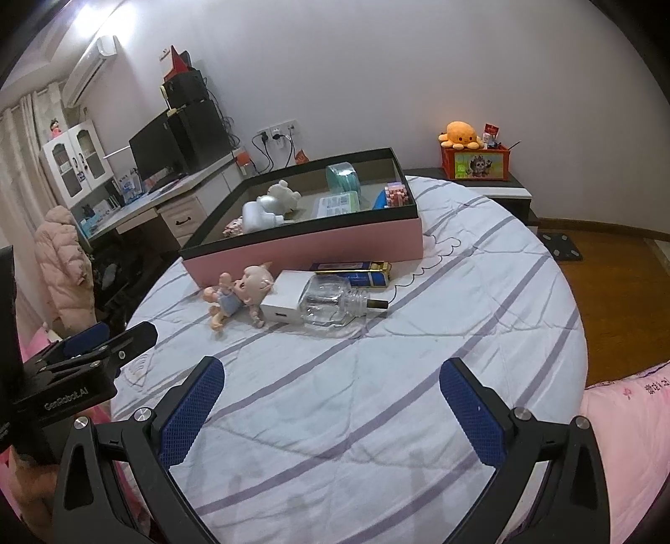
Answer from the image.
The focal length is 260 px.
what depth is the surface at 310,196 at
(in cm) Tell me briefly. The camera is 43.1 cm from the surface at 310,196.
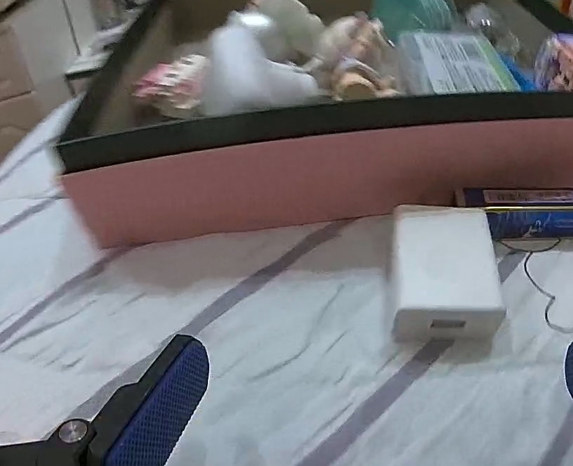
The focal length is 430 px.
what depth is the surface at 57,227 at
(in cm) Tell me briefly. The camera is 21.2 cm from the surface at 57,227.
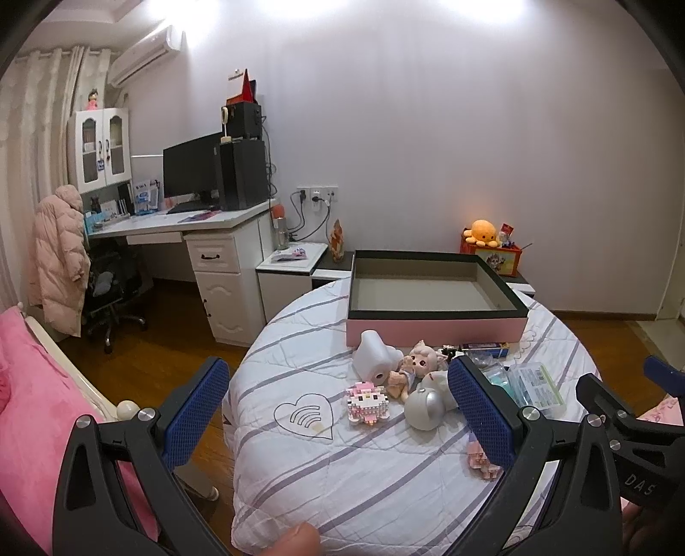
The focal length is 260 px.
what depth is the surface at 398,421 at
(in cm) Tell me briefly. The camera is 25.1 cm from the surface at 398,421.
